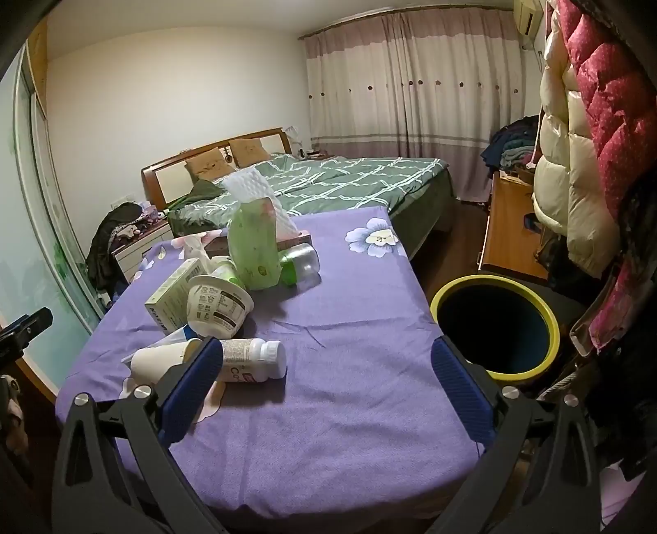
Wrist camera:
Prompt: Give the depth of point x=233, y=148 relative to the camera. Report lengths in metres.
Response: 2.460 m.

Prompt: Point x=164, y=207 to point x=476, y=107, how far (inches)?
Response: 135.9 in.

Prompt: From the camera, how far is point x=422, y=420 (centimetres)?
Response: 18.7 cm.

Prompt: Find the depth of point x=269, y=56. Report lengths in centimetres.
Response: 243.6 cm.

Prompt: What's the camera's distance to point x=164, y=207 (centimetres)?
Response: 205.2 cm.

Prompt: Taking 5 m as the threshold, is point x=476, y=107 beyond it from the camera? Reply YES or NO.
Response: NO.

